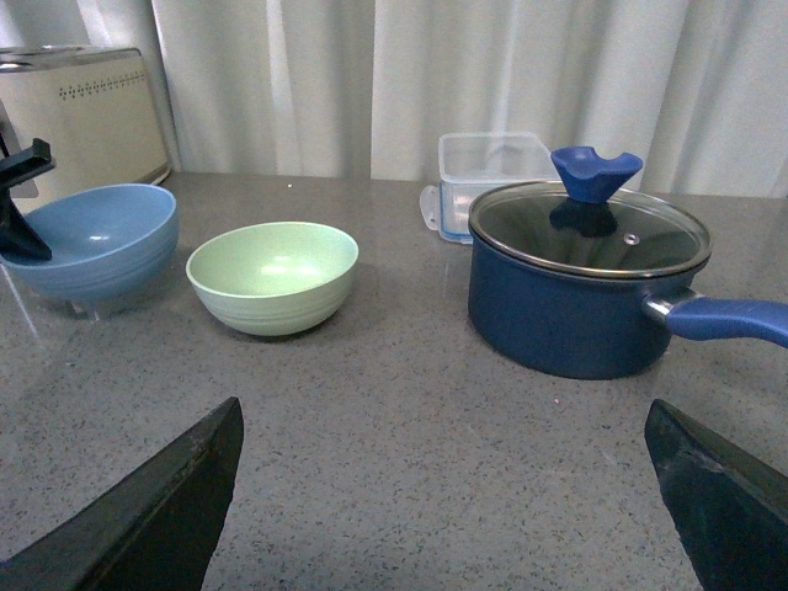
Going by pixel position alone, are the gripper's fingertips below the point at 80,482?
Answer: no
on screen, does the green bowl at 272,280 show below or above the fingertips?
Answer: above
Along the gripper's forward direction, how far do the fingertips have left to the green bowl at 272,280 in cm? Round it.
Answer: 32
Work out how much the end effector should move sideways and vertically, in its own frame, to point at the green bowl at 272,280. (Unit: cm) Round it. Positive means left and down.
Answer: (12, 13)
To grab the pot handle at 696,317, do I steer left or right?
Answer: right
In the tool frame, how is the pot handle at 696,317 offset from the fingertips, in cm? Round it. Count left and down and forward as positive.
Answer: (-16, 8, 16)
